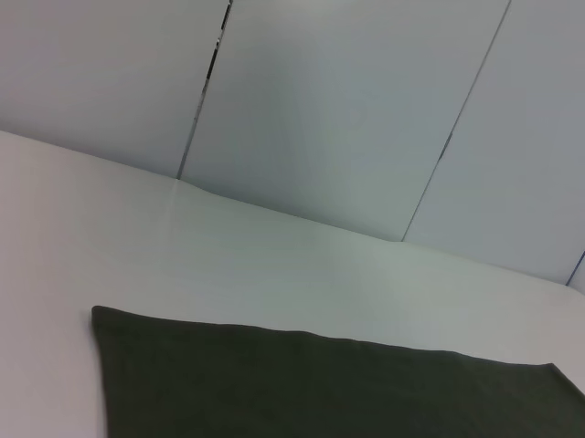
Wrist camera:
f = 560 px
pixel (526, 297) camera range: 88cm
nearer to lens (pixel (186, 89) / pixel (157, 311)): pixel (157, 311)
pixel (361, 135) camera range: 85cm
